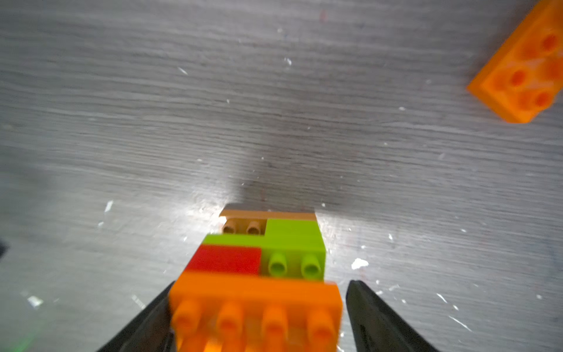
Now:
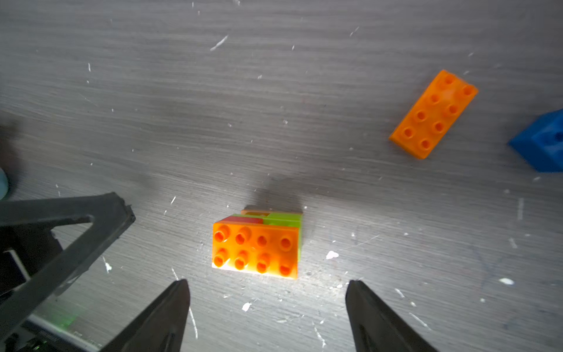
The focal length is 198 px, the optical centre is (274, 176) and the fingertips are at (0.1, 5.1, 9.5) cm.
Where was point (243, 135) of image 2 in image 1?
[211, 91]
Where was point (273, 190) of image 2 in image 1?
[272, 183]
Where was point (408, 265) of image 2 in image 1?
[458, 267]
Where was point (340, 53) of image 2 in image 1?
out of view
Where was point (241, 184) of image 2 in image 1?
[219, 176]
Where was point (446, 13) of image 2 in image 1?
out of view
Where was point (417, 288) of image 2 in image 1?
[464, 291]
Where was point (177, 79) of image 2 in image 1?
out of view
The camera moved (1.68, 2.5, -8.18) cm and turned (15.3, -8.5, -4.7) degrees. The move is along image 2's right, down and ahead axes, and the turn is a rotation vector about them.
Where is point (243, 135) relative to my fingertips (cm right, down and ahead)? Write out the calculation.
Match in image 1: (211, 91)
Lens distortion: small
Without the rotation = (211, 91) rotated by (-15.3, 8.5, 4.7) degrees = (250, 147)
Parallax in y = 147 − 135 = 12 px
Pixels from centre = 147 − 176 = -29 px
Depth = (focal length × move down − pixels from centre × move ahead) / parallax = (198 × 2.5 − (-29) × (-8.18)) / 12 = (495 − 237.22) / 12 = 257.78 / 12 = 21.5 cm
Right of the camera ≈ -3.4 cm
Down from the camera ≈ -4.2 cm
From the fingertips = (right, down, depth) − fingertips = (-3.4, -4.2, 21.5) − (0.1, 5.1, 9.5) = (-3.5, -9.3, 12.0) cm
Between the fingers? no
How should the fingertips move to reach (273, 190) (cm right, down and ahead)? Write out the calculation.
Match in image 1: (272, 183)
Lens distortion: small
Without the rotation = (272, 183) rotated by (-15.3, 8.5, 4.7) degrees = (299, 239)
Parallax in y = 239 − 190 = 49 px
Pixels from centre = 239 − 176 = 63 px
Depth = (focal length × move down − pixels from centre × move ahead) / parallax = (198 × 2.5 − 63 × (-8.18)) / 49 = (495 − (-515.34)) / 49 = 1010.34 / 49 = 20.6 cm
Right of the camera ≈ -0.1 cm
Down from the camera ≈ 1.3 cm
From the fingertips = (right, down, depth) − fingertips = (-0.1, 1.3, 20.6) − (0.1, 5.1, 9.5) = (-0.2, -3.8, 11.1) cm
Between the fingers? no
